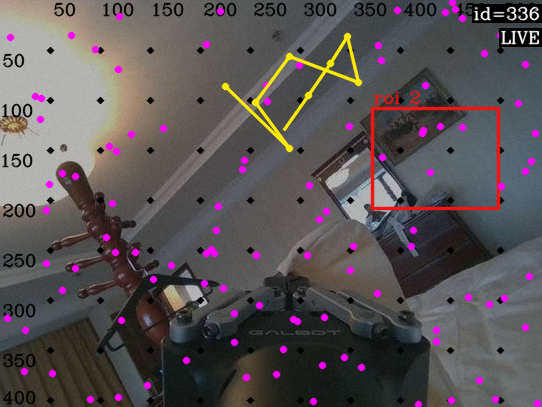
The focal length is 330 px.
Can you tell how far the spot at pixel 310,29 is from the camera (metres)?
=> 2.72 m
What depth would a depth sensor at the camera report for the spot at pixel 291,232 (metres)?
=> 4.12 m
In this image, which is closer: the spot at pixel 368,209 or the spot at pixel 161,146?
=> the spot at pixel 161,146
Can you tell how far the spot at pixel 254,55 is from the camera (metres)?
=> 2.62 m
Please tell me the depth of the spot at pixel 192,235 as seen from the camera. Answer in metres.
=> 4.86 m
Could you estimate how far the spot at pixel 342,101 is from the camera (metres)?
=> 3.69 m
